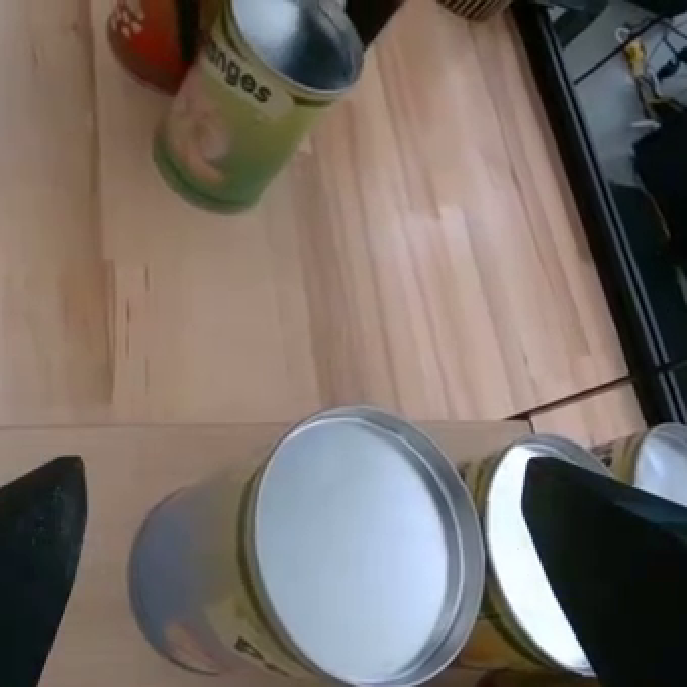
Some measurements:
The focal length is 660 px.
(1) If the silver-lidded can at (306, 564) were picked up and set down right beside the green can at (279, 59), would it have moved mostly toward the camera or away from the camera? Format: JSON
Solution: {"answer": "away from the camera"}
(2) If depth is the z coordinate along the optical axis, pointing away from the lens, is the depth of the green can at (279, 59) higher than that of the silver lid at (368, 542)? Format: JSON
Solution: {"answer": "yes"}
